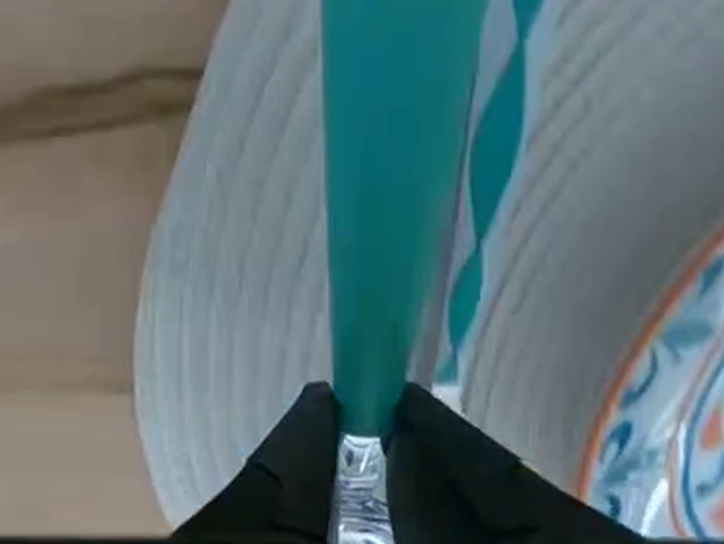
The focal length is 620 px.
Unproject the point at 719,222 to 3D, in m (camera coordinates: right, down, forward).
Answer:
(0.068, -0.009, 0.126)

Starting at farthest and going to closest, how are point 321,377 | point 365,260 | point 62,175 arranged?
point 321,377
point 62,175
point 365,260

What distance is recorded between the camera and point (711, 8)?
0.367 ft

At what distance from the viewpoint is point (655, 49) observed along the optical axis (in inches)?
4.46

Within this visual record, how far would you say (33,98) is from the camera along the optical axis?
104mm

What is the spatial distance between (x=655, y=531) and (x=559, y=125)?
0.11 meters

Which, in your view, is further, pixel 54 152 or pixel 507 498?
pixel 54 152

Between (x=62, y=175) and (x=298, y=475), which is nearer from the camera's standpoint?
(x=298, y=475)

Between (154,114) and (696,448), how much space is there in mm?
141

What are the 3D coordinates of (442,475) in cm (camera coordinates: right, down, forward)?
(0.9, 2.3, 7.0)

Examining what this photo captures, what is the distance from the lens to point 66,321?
123 mm

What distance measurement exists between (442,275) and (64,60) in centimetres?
7.7

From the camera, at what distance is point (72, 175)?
0.363ft

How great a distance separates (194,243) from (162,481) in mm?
64

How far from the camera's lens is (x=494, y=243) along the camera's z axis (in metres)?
0.12

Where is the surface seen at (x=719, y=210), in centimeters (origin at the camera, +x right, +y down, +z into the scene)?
(6.8, -1.1, 12.6)

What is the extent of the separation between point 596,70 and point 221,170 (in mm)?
67

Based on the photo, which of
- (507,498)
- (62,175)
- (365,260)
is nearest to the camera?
(507,498)

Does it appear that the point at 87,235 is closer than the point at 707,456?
Yes

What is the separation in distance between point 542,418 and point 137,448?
0.09 m

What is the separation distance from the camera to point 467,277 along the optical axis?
0.404ft

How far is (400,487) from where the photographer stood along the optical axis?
0.09 metres

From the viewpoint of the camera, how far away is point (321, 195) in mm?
117
